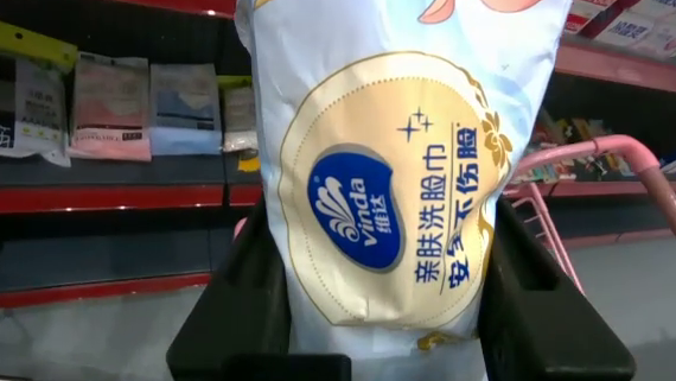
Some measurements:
Camera-wise, the point at column 562, row 102 or the point at column 100, row 119, which is closer?
Answer: the point at column 100, row 119
How far into the scene is the point at column 186, row 190, counting from the camera, in millimetres? A rough figure will do.
Answer: 670 mm
How far is the point at column 184, row 100 from where the picture was taken, in millimetres? A rough figure will do.
Answer: 686 mm
